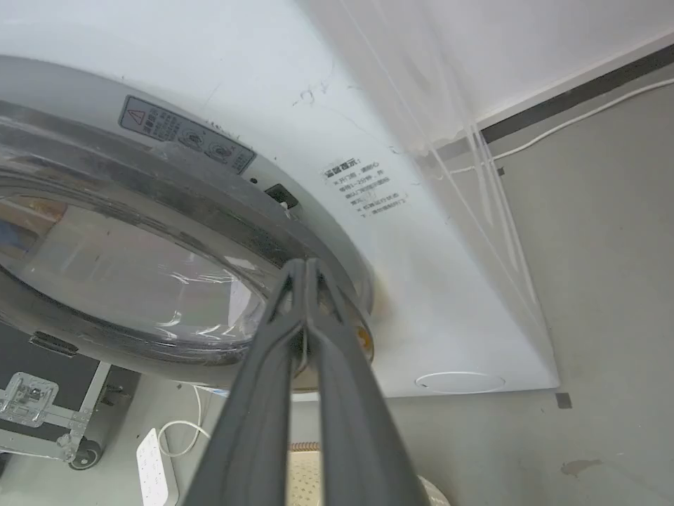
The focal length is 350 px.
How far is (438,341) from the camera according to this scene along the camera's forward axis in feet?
1.22

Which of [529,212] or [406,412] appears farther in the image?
[529,212]

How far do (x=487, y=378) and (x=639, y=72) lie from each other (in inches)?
24.87

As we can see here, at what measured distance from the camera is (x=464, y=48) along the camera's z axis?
64.8 centimetres

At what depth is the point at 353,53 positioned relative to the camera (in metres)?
0.15

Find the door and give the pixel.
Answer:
(95, 261)

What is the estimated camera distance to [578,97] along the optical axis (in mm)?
704

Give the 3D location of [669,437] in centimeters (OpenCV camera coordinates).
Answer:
(38.9, 21.6, 42.5)

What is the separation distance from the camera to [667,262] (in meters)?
0.52

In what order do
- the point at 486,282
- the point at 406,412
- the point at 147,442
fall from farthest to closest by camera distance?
the point at 147,442, the point at 406,412, the point at 486,282

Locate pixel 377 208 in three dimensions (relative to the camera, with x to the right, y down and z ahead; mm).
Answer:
(24, -27, 211)

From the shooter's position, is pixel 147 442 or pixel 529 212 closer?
pixel 529 212

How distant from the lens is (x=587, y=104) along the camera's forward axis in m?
0.71

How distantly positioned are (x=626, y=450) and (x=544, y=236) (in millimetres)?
340

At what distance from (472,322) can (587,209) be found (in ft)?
1.49

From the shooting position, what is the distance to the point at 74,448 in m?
0.93

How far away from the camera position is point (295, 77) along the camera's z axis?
0.15 m

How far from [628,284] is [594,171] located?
0.23 m
